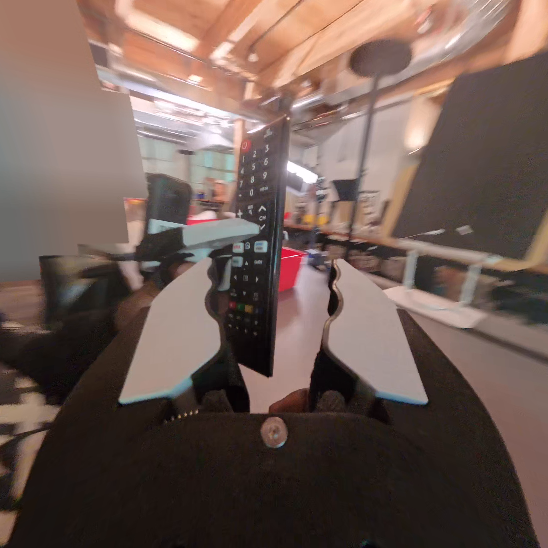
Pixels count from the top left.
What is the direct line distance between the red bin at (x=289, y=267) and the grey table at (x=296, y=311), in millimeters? It's about 133 millimeters.
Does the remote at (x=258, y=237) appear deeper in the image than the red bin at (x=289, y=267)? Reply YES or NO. NO
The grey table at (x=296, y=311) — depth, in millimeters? It's about 534 millimeters away.
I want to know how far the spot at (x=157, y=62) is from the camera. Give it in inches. It's 159 inches away.
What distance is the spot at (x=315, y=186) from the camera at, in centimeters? 104 centimeters, roughly.
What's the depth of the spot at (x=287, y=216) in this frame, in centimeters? 330 centimeters, roughly.
